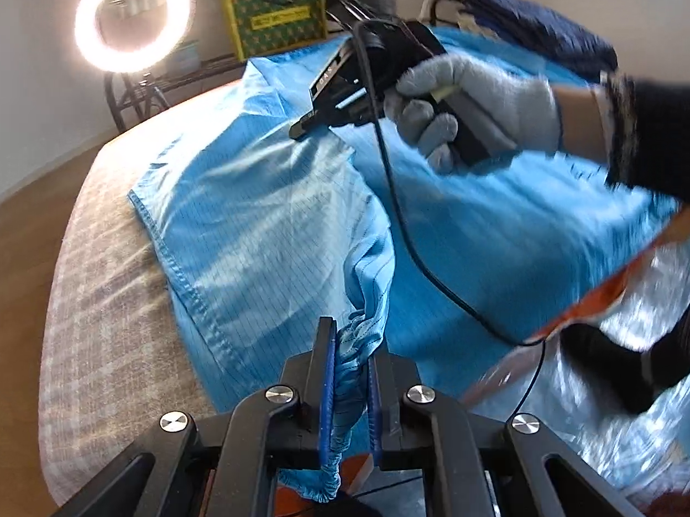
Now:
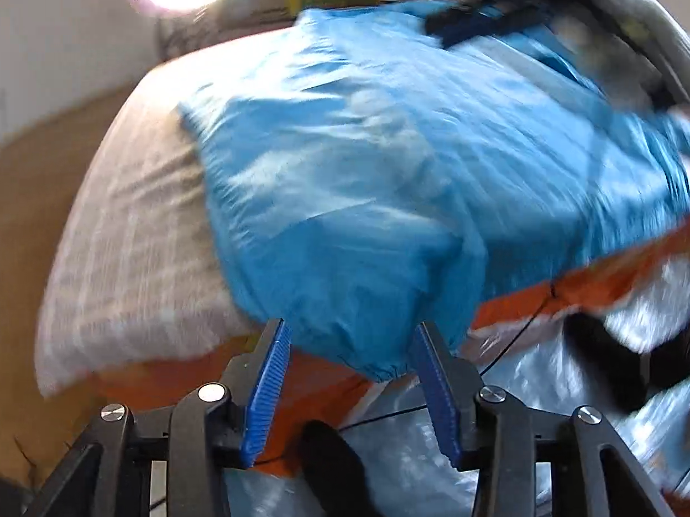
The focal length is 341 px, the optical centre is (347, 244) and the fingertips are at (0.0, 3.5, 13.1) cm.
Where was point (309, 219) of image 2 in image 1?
[285, 321]
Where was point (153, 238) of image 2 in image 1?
[130, 352]
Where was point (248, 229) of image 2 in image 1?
[225, 338]
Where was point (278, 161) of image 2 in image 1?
[239, 250]
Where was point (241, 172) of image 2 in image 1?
[204, 273]
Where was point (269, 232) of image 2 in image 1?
[246, 340]
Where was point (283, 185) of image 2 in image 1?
[251, 282]
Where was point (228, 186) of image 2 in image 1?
[196, 292]
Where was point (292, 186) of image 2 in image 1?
[260, 282]
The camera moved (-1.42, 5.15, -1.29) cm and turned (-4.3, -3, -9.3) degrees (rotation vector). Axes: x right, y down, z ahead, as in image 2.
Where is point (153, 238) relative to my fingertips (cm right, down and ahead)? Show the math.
Match in image 1: (130, 352)
Lens distortion: too large to triangulate
Estimated depth ≈ 28.0 cm
Right of the camera ≈ -18.0 cm
Down from the camera ≈ -0.5 cm
From the fingertips = (right, down, depth) - fingertips = (-18.0, -0.5, 28.0) - (0.0, 3.5, 13.1) = (-18.0, -4.0, 14.9) cm
Between the fingers? no
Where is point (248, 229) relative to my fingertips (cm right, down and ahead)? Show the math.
Match in image 1: (225, 338)
Lens distortion: too large to triangulate
Estimated depth ≈ 26.4 cm
Right of the camera = (x - centre x) × depth / focal length = (248 - 347) × 26.4 / 341 = -7.7 cm
Down from the camera = (y - centre y) × depth / focal length = (229 - 244) × 26.4 / 341 = -1.2 cm
From the fingertips = (right, down, depth) - fingertips = (-7.7, -1.2, 26.4) - (0.0, 3.5, 13.1) = (-7.7, -4.7, 13.3) cm
Between the fingers? no
